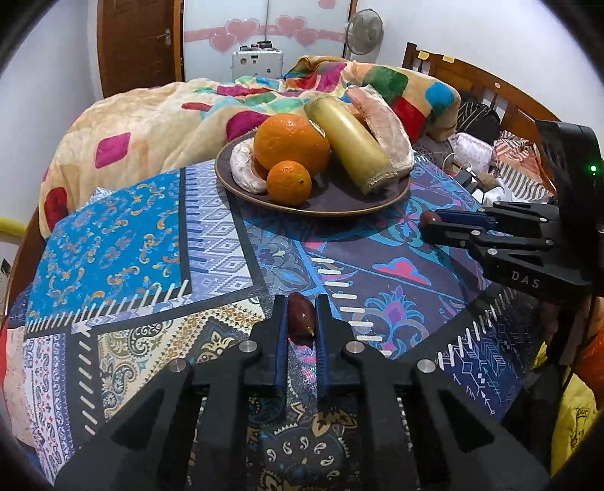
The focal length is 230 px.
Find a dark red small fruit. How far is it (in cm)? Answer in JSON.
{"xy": [301, 318], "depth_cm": 11.6}
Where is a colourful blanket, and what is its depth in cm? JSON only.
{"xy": [151, 120], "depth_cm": 37.8}
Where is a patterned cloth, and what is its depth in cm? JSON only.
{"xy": [132, 233], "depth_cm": 16.0}
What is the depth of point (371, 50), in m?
1.282
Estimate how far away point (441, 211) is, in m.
0.177
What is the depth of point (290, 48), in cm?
143.5
